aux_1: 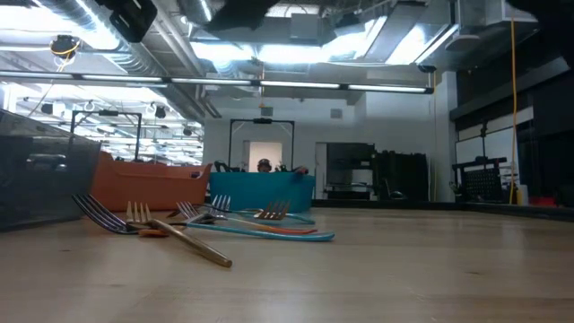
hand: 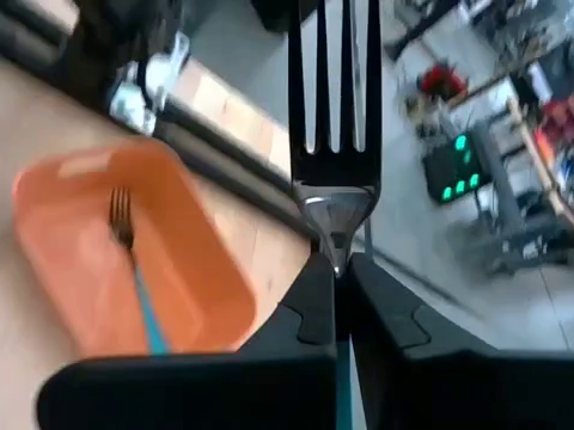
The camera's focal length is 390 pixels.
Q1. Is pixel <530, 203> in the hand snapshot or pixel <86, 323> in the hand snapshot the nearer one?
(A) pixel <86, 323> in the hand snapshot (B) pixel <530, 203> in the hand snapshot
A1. A

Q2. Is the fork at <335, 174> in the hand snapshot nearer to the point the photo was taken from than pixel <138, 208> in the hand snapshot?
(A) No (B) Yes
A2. B

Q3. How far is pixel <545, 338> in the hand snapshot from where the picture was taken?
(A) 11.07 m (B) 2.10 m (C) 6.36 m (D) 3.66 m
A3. D

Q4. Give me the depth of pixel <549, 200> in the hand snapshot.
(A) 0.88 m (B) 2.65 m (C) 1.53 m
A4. B

